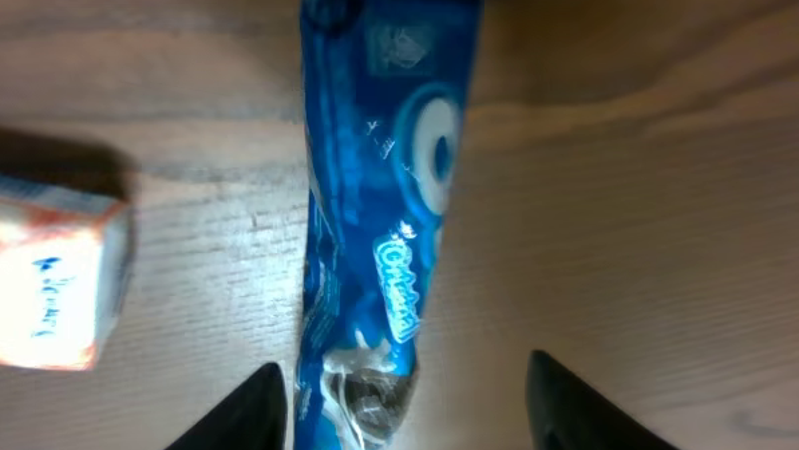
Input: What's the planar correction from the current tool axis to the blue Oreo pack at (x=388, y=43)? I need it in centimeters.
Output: Left: 0.1 centimeters; up: 7.0 centimeters.
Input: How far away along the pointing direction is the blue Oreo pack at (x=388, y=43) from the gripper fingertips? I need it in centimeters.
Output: 3.1 centimeters.
